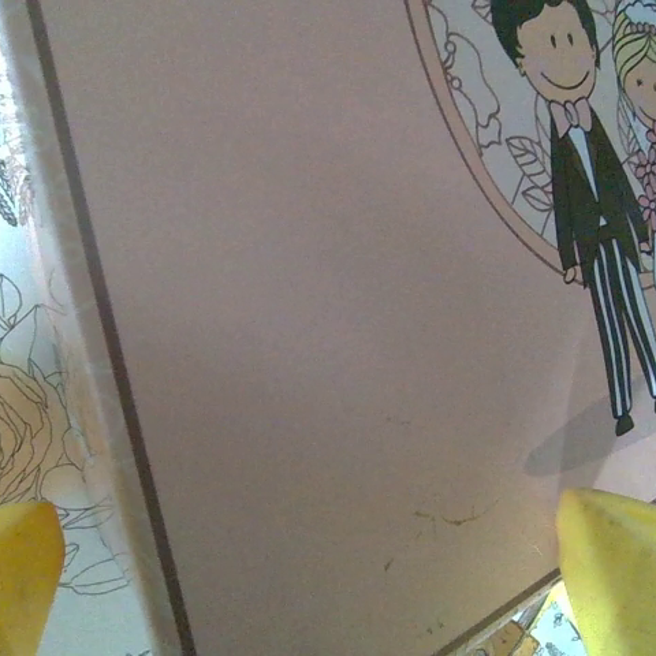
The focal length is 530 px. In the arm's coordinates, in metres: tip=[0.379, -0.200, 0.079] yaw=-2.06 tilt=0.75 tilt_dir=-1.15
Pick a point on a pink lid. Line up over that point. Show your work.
Pink lid: at (316, 274)
Spot straight below the gripper: (303, 523)
Gap right in the picture: about -0.006 m (measured parallel to the ground, though from here the point appears right of the landing spot)
Gap up in the picture: about 0.041 m
Picture right, in the arm's axes = (cos(yaw), sin(yaw)) = (cos(-2.06), sin(-2.06)) = (-0.470, -0.883)
Picture up, in the arm's axes = (-sin(yaw), cos(yaw)) = (0.883, -0.470)
Move = gap right * picture right + gap up * picture up = -0.006 * (-0.470, -0.883) + 0.041 * (0.883, -0.470) = (0.039, -0.014) m
Goal = tip + move = (0.379, -0.200) + (0.039, -0.014) = (0.418, -0.214) m
Length of the move = sqrt(0.039^2 + (-0.014)^2) = 0.041 m
Lined up before moving (within 0.02 m)? 0.041 >= 0.02, so no
